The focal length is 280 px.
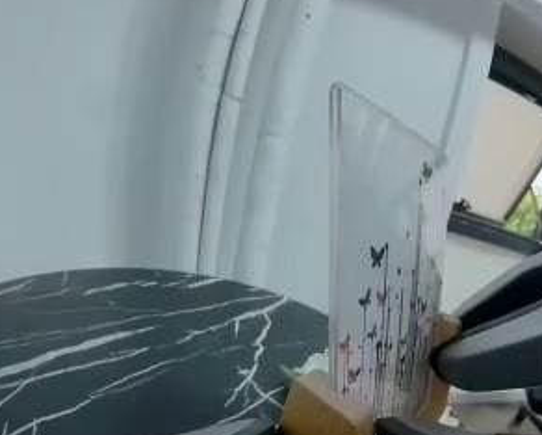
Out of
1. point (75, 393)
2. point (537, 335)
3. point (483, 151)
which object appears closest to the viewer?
point (537, 335)

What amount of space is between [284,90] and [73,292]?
0.588m

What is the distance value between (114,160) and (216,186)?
369 mm

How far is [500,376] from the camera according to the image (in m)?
0.080

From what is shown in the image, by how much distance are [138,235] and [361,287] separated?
3.118 feet

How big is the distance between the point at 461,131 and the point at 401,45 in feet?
1.106

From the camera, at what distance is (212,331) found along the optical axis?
0.374 m

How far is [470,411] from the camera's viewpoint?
38.13 inches

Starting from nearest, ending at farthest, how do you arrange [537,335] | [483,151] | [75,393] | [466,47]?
1. [537,335]
2. [75,393]
3. [466,47]
4. [483,151]

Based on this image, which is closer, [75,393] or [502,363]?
[502,363]

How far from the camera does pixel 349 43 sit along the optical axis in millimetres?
802

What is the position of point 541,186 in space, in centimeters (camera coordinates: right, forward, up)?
(151.0, 119.9, 26.6)

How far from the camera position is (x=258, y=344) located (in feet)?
1.173

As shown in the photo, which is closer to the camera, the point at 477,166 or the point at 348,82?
the point at 348,82

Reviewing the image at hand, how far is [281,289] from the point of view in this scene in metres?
0.950

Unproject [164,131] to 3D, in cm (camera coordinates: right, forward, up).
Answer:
(-31.0, 82.4, 25.6)

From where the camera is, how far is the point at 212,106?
0.674 metres

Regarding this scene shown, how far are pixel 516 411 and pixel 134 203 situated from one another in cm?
202.2

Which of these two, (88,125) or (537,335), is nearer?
(537,335)

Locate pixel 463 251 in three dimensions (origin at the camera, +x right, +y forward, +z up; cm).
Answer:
(92.5, 116.3, -13.2)

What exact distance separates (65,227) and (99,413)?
574 millimetres

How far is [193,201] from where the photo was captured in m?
0.710

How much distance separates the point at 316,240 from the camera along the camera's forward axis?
0.917 m
